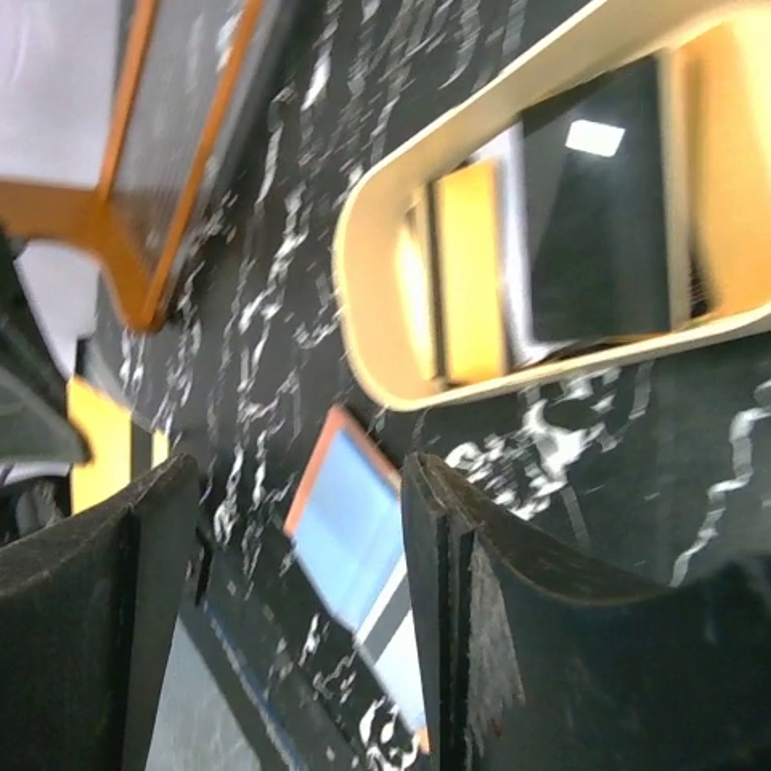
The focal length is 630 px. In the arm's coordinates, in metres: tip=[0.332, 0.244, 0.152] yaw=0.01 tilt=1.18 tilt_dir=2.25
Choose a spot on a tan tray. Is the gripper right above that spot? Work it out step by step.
Tan tray: pixel (770, 204)
Going straight down, the gripper lands at: (618, 423)
Offset right in the image ≈ 0.049 m
Offset up in the image ≈ 0.069 m
Image right, in the arm's axes = (cos(yaw), sin(yaw)) = (cos(0.01), sin(0.01)) = (1.000, 0.010)
Image up, in the arm's axes = (-sin(yaw), cos(yaw)) = (-0.010, 1.000)
Move = offset right · image right + offset up · image up = 0.049 · (1.000, 0.010) + 0.069 · (-0.010, 1.000) = (0.048, 0.069) m
Target = tip + move = (0.332, 0.244) + (0.048, 0.069) = (0.380, 0.313) m
Length of the move = √(0.048² + 0.069²) = 0.084 m
Lined up (within 0.02 m)? 0.084 ≥ 0.02, so no
